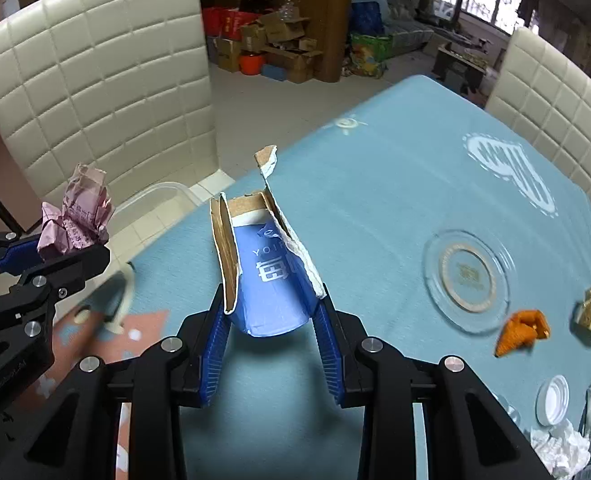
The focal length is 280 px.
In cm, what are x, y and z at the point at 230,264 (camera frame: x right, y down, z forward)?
(-2.6, 1.0, 10.9)

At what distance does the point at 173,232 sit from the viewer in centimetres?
18.0

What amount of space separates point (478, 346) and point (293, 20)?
2178 millimetres

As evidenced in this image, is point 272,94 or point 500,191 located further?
point 272,94

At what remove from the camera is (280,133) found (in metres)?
1.508

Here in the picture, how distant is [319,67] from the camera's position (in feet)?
6.246

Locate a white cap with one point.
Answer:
(552,400)

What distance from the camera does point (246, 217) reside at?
0.502 feet

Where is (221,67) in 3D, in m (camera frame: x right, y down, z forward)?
(-0.631, -1.520, 2.058)

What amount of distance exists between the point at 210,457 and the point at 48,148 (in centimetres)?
46.8

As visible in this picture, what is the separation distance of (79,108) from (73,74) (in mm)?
62

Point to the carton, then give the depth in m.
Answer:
(268,280), 0.123 m

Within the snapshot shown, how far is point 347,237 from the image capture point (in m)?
0.188

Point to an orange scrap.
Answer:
(520,332)

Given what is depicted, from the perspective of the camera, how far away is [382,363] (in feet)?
0.235

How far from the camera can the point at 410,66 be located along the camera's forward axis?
2.561 meters

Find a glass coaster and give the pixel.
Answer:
(468,280)

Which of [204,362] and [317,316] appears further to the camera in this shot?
[317,316]

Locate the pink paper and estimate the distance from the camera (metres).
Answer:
[78,217], 0.104 metres

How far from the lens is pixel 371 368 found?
7.3cm

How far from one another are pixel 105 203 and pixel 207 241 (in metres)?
0.078

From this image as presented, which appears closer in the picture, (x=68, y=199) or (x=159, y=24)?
(x=68, y=199)
